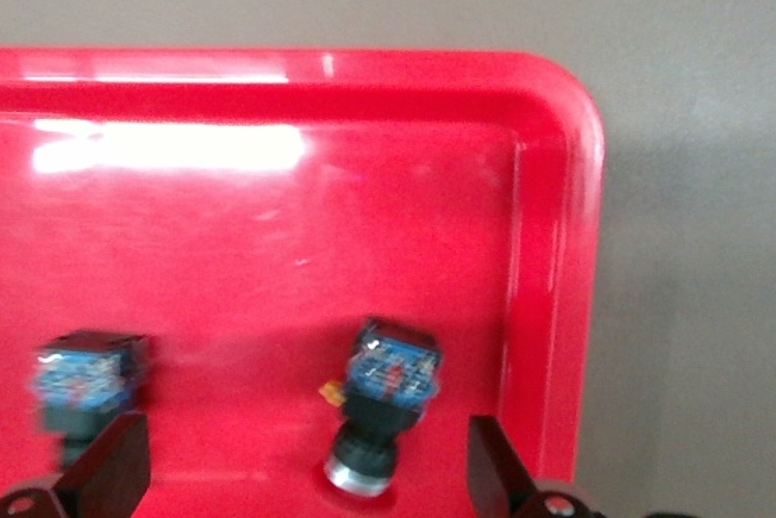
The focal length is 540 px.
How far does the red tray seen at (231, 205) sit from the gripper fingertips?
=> 115 millimeters
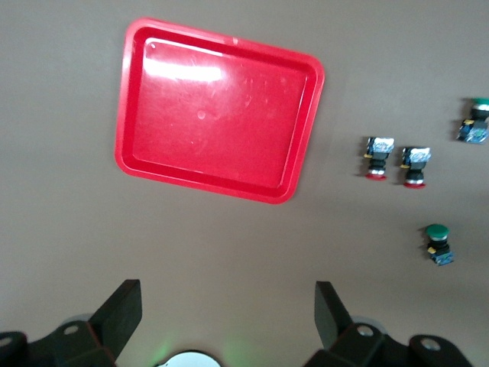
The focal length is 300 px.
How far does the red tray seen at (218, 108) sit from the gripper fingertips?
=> 423 millimeters
